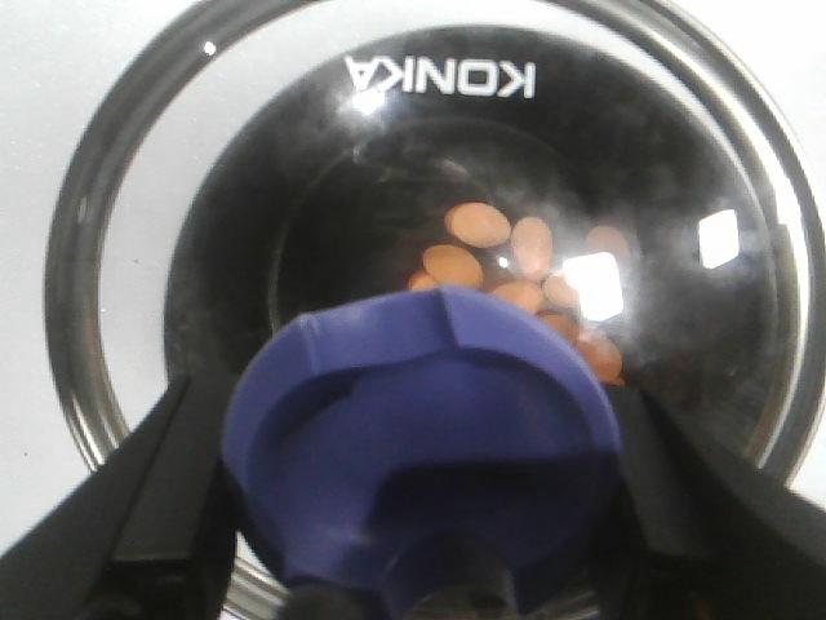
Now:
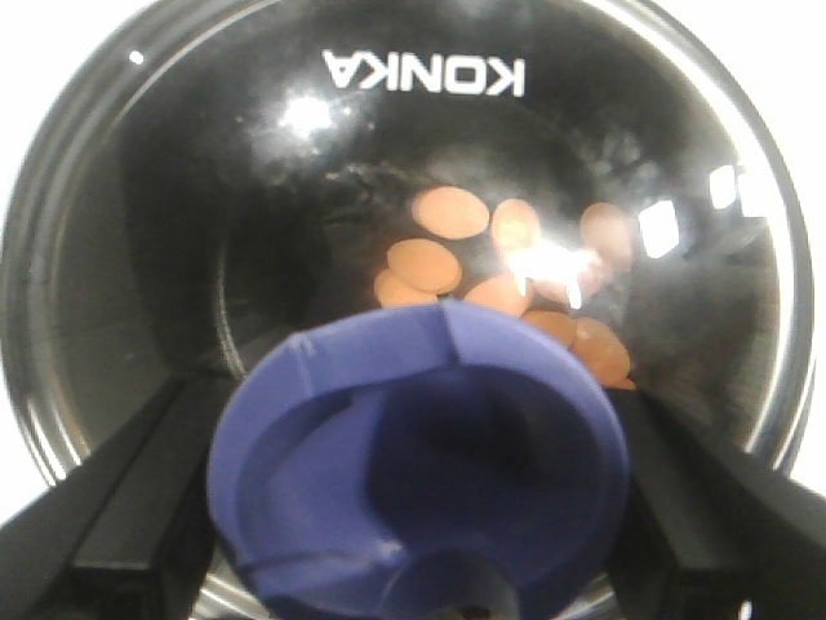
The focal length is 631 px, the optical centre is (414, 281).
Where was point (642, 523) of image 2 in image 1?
on the gripper
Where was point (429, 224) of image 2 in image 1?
[455, 231]
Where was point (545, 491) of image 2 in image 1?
moved
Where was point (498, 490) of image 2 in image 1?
moved
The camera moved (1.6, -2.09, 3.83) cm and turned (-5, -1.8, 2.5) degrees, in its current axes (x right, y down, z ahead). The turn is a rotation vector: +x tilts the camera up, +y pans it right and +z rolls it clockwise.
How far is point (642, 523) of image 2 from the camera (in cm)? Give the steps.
Same point in image 1: it moves with the camera, so can't triangulate
Depth ≈ 8.5 cm
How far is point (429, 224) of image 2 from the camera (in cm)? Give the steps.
Same point in image 1: (455, 231)
Lens distortion: small
Corrected for the turn = (455, 231) rotated by (5, 1.8, -2.5) degrees = (472, 173)
Shift in y = 173 - 224 = -51 px
Pixels from centre = 173 - 281 = -108 px
Depth = (focal length × move down - pixels from centre × move ahead) / shift = (631 × (-2.09) - (-108) × 3.83) / (-51) = (-1318.79 - (-413.64)) / (-51) = -905.15 / (-51) = 17.7 cm
